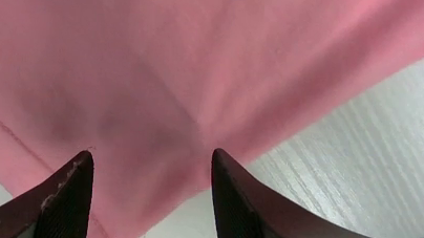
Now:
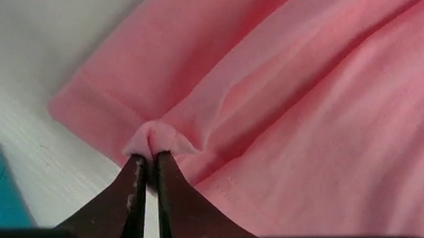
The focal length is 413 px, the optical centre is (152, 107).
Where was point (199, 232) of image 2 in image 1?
on the gripper
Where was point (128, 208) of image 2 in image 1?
on the gripper
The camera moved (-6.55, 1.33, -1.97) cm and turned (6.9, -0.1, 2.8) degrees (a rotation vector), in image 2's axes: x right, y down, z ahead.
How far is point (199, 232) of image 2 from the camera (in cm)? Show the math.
Same point in image 1: it moves with the camera, so can't triangulate
Depth by eye ≈ 7.9 cm
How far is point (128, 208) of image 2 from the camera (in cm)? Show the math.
Same point in image 1: it moves with the camera, so can't triangulate
Depth by eye ≈ 9.7 cm
